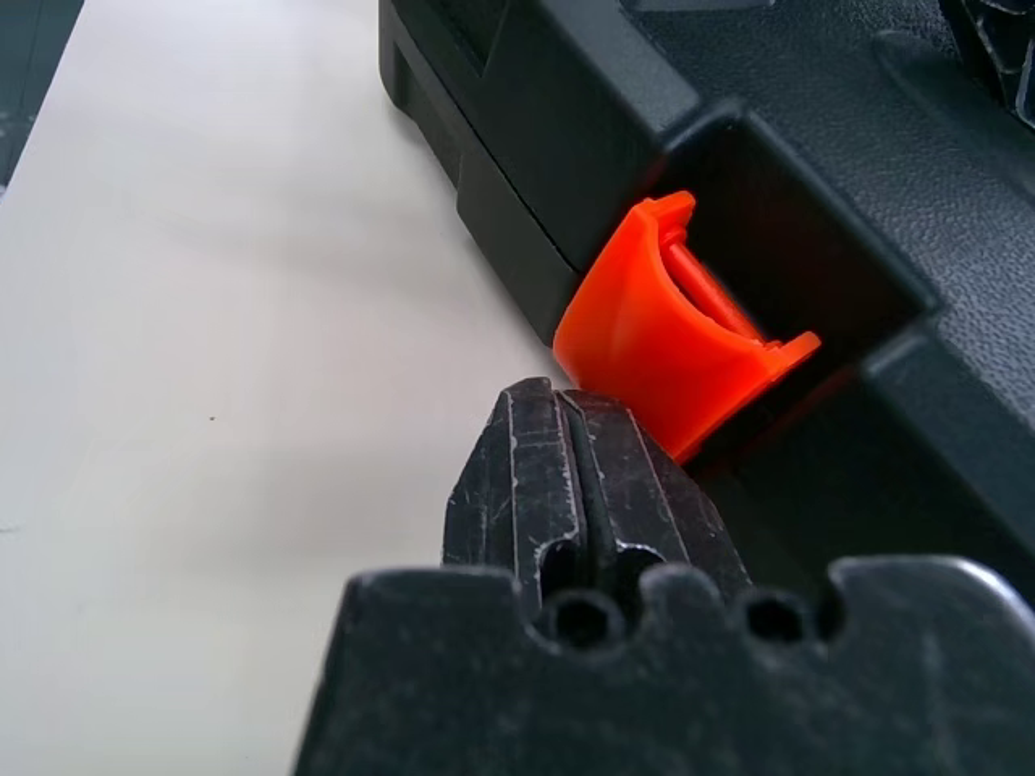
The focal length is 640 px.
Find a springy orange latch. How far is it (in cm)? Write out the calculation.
Position in the image: (652, 335)
Endpoints: (601, 254), (739, 408)
Size in the image = sqrt((739 - 601)^2 + (408 - 254)^2) = 207 px
Real size: about 2.7 cm
Distance = focal length * real size / size in the image = 640 * 2.7 / 207 = 8.3 cm
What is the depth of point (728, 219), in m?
0.085
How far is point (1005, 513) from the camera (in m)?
0.063
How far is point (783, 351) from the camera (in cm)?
7.4
